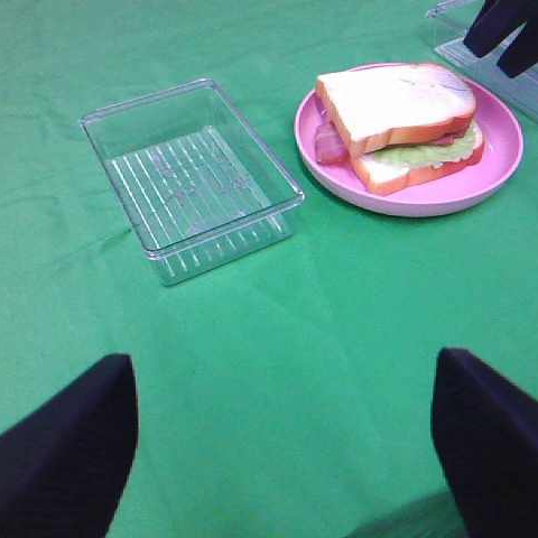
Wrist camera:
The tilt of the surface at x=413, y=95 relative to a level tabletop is 2 deg.
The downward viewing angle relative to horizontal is 52 deg.
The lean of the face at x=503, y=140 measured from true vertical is 41 deg.
